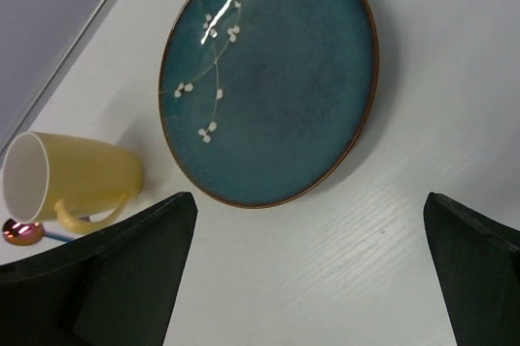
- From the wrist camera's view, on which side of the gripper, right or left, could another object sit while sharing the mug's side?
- left
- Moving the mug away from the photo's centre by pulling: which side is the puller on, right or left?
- left
